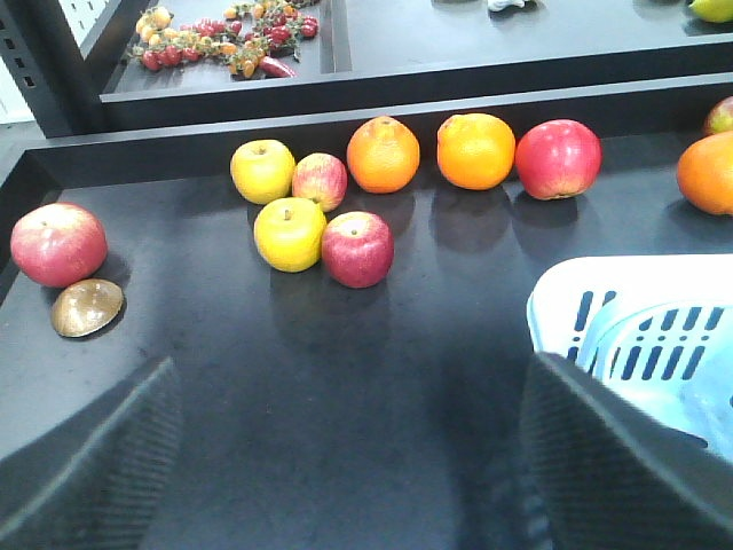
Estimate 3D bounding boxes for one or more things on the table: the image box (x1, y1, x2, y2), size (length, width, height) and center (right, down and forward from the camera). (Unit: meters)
red apple: [322, 211, 394, 289], [0.073, 0.061, 0.065], [-0.008, -0.017, 0.597] m
brown oval object: [52, 278, 124, 337], [0.068, 0.049, 0.028], [-0.291, 0.036, 0.596] m

